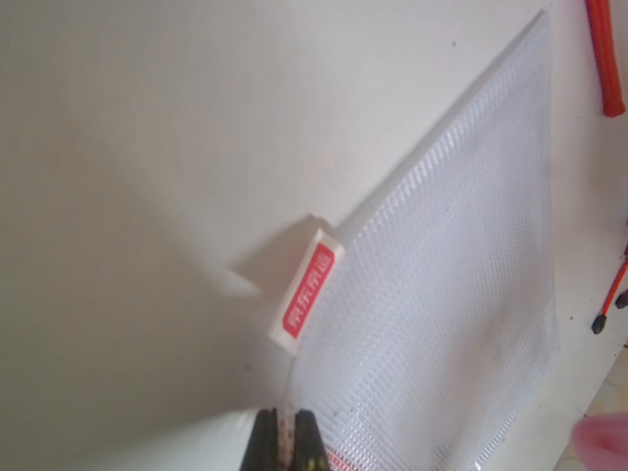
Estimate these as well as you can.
viewer distance to pixel (x=82, y=430) (centimeters) = 7
depth at the document bag at pixel (x=453, y=304) (centimeters) = 15
which farther pixel (x=541, y=227) vs pixel (x=127, y=224) = pixel (x=541, y=227)
farther object (pixel (x=384, y=42) | pixel (x=1, y=402)) = pixel (x=384, y=42)
lens-to-pixel (x=47, y=456) distance (centimeters) = 7
estimated depth of pixel (x=36, y=324) (centimeters) = 6
spatial distance pixel (x=36, y=324) to the document bag at pixel (x=453, y=304) (centimeters) = 14
